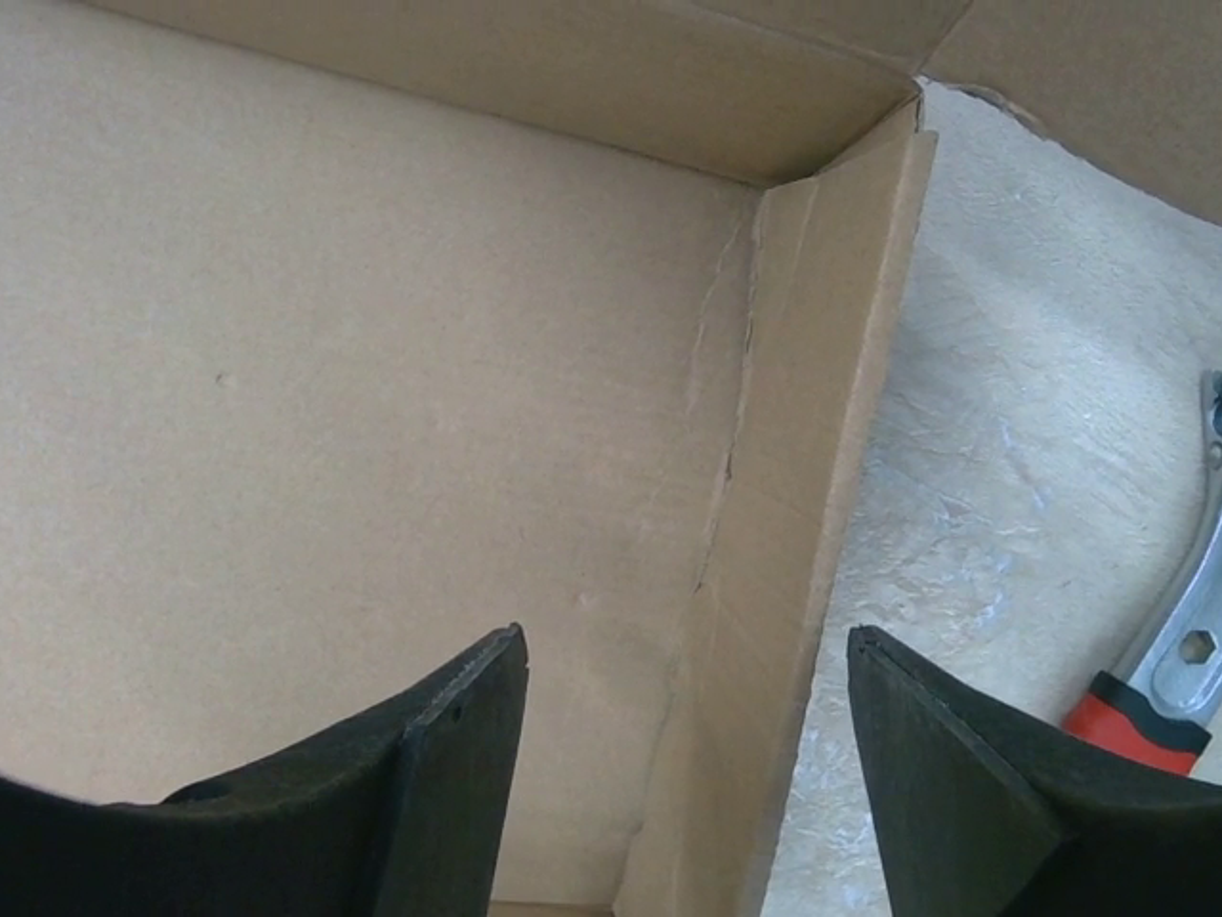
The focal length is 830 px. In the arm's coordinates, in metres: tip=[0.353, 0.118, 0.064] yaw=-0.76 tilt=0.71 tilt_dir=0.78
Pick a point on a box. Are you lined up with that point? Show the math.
Box: pixel (377, 371)
Spot straight below the gripper: (686, 559)
Error right in the picture ≈ -0.072 m
Error up in the picture ≈ 0.045 m
Picture right, in the arm's axes = (cos(yaw), sin(yaw)) = (cos(-0.76), sin(-0.76)) = (0.725, -0.689)
Picture up, in the arm's axes = (-sin(yaw), cos(yaw)) = (0.689, 0.725)
Move = error right · picture right + error up · picture up = -0.072 · (0.725, -0.689) + 0.045 · (0.689, 0.725) = (-0.021, 0.082) m
Target = tip + move = (0.353, 0.118) + (-0.021, 0.082) = (0.332, 0.200) m
Length of the move = √((-0.021)² + 0.082²) = 0.085 m
Lined up (within 0.02 m)? 0.085 ≥ 0.02, so no
